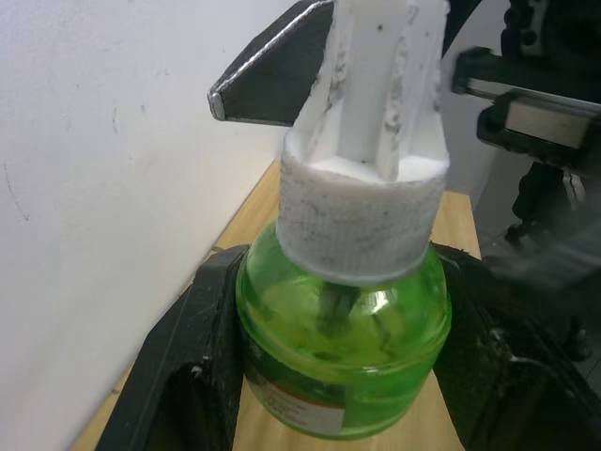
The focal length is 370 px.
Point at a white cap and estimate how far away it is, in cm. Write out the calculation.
Location: (366, 157)
Edge pixels: (287, 134), (445, 146)
Span in pixels = sqrt((445 - 287)^2 + (146 - 134)^2) = 158 px
Actual span: about 2.4 cm
Distance = focal length * actual span / span in pixels = 370 * 2.4 / 158 = 5.6 cm
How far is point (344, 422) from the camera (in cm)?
6.6
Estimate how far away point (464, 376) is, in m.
0.065
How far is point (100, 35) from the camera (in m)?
0.225
